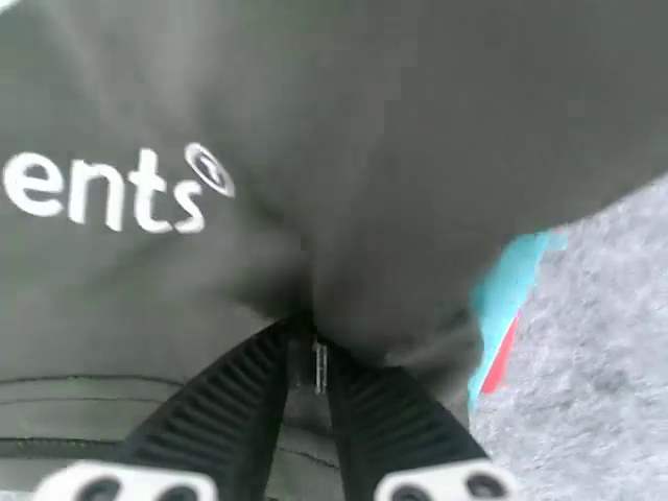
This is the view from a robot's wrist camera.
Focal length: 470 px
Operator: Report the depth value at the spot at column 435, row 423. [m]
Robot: 0.091
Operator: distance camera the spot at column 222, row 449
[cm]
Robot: 8.4
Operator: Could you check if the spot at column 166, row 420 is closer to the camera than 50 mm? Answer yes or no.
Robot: No.
